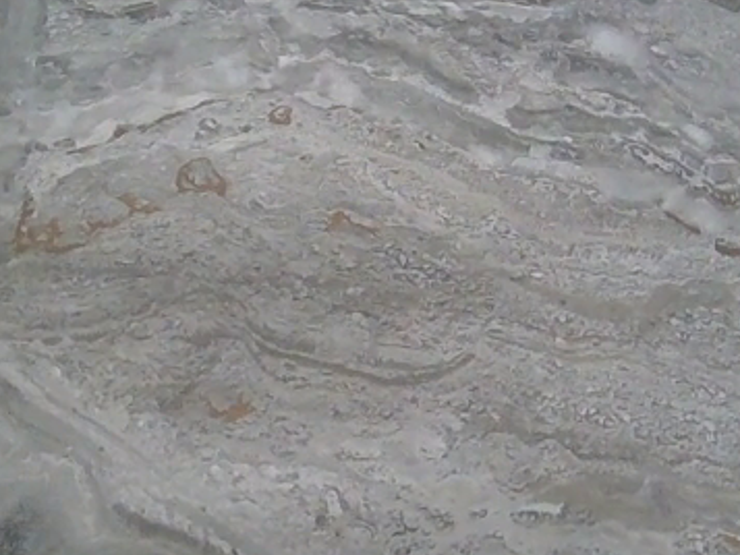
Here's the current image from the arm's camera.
Depth-wise, the spot at pixel column 3, row 150 or the spot at pixel column 566, row 549: which comes first?
Answer:
spot at pixel column 566, row 549
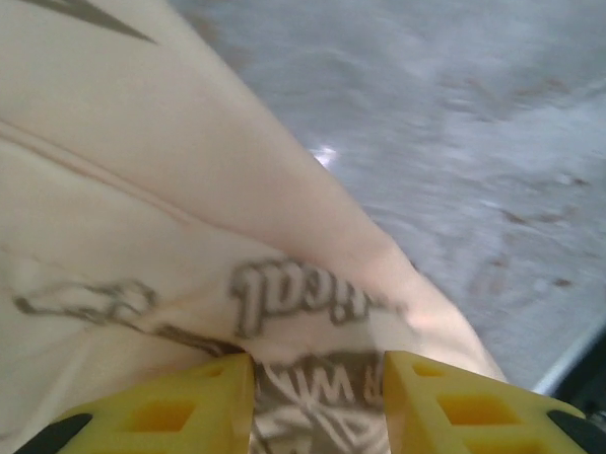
Depth-wise, the spot at pixel column 204, row 273 or the spot at pixel column 455, row 309: which comes first?
Answer:
spot at pixel column 204, row 273
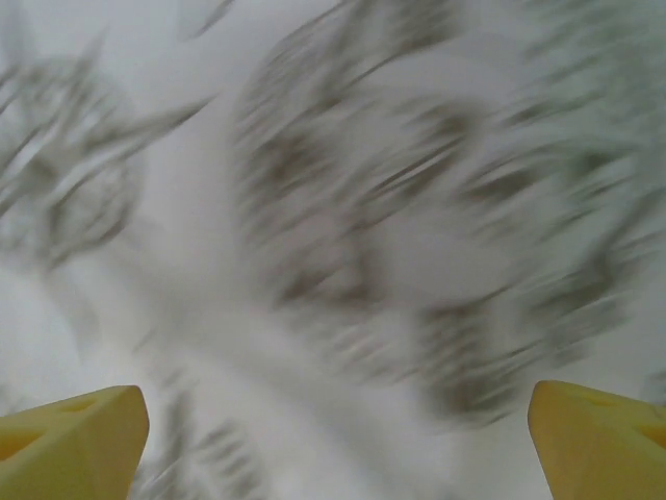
Depth-wise, the spot at pixel column 598, row 160 or the spot at pixel column 280, row 442: which comes first?
Answer:
spot at pixel column 598, row 160
